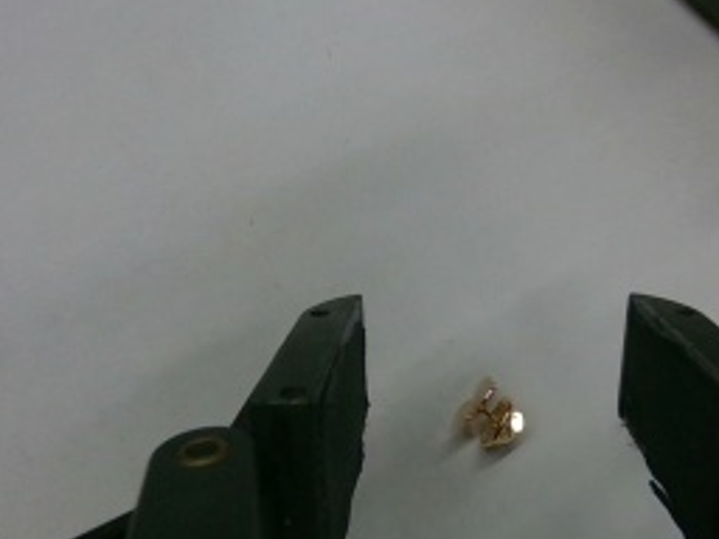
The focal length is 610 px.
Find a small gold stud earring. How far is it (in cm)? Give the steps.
Location: (492, 419)
Opposite edges: (473, 399), (512, 439)
Size in pixels = √((512 − 473)² + (439 − 399)²) = 56 px
Actual size ≈ 1.2 cm
Distance from the camera = focal length × actual size ÷ size in pixels = 610 × 1.2 ÷ 56 = 13.1 cm
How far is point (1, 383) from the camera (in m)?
0.13
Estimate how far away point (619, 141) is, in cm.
16.3
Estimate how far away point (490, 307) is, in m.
0.14
